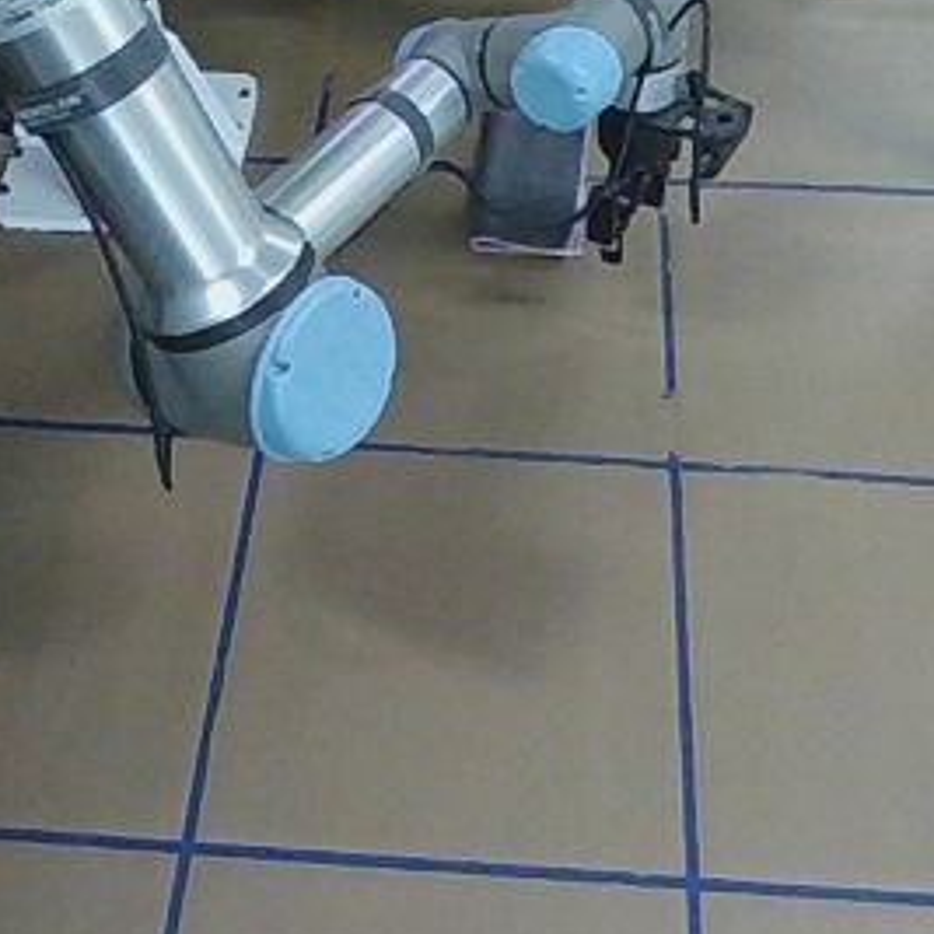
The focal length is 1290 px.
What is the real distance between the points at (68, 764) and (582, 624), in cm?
45.1
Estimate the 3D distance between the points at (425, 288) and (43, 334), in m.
0.397
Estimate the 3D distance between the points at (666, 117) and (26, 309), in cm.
67.8
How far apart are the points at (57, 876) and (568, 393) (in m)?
0.646
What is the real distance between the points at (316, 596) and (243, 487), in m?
0.141
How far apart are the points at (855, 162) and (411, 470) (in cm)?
66.8
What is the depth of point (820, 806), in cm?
104.1
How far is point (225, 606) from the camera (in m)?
1.148
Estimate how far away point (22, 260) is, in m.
1.388
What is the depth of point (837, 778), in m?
1.054
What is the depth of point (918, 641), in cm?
112.7
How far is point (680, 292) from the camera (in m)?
1.365
